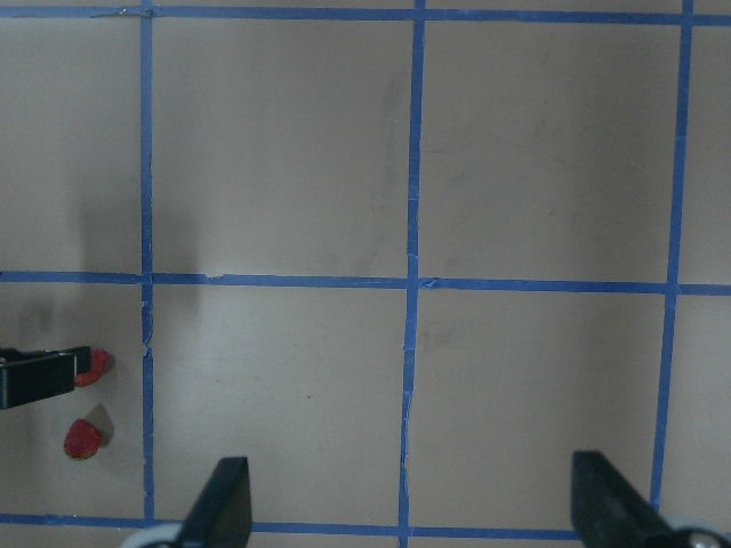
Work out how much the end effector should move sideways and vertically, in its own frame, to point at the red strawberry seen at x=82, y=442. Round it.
It's 0.27m to the left and 0.12m down in the gripper's frame.
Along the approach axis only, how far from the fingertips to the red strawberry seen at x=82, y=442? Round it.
0.30m or so.
